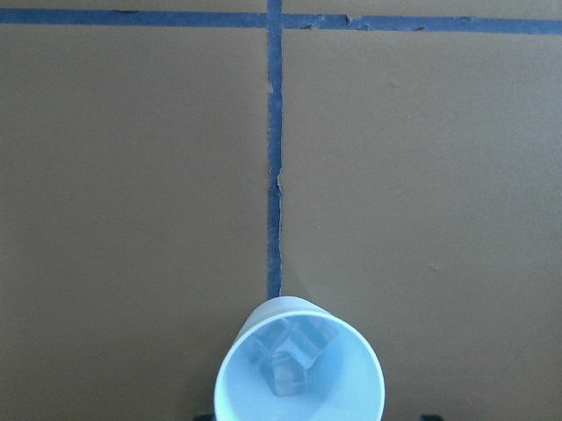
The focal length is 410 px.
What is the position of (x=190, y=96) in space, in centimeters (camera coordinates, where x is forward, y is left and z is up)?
(26.0, 5.9, 7.3)

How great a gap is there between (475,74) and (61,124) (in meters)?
0.272

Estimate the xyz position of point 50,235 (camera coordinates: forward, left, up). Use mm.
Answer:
(255, 146, -17)

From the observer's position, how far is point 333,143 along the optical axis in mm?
266

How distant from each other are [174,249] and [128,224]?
1.30 inches

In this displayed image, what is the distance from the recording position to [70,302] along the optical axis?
256mm

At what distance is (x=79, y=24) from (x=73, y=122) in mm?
62

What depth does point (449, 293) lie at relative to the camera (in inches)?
10.67

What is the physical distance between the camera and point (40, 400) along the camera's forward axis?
254 mm

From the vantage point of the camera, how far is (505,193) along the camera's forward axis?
0.897ft

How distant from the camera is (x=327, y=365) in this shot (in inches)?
9.72

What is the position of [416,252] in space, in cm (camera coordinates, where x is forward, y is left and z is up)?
(27.0, -8.9, -2.9)

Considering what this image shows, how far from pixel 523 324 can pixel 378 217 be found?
0.124m

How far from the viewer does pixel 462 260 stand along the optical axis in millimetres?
272

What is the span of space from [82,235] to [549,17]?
34.2 cm

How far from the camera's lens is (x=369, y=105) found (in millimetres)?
267

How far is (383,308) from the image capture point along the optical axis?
26.8 cm

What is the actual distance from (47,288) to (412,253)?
0.771ft
